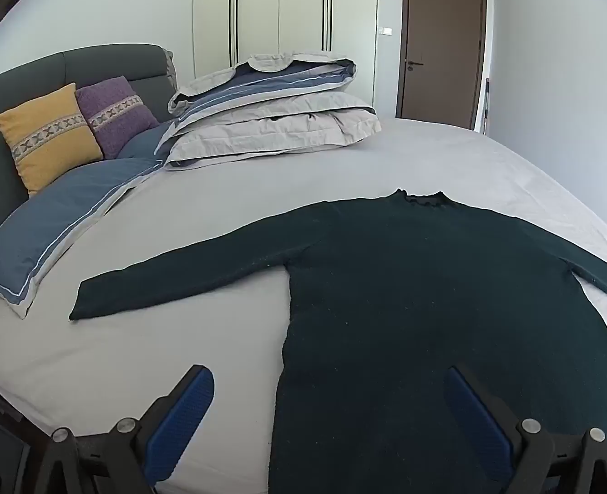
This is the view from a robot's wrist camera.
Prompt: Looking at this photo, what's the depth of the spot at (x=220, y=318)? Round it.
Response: 32 centimetres.

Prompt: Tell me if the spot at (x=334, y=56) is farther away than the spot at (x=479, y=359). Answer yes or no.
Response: Yes.

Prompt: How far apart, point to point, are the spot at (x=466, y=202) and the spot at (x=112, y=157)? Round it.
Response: 145 centimetres.

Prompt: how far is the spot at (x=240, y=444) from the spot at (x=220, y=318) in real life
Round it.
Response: 16 centimetres.

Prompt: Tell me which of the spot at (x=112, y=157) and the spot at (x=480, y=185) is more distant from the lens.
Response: The spot at (x=112, y=157).

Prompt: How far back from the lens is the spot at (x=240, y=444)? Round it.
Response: 20 centimetres.

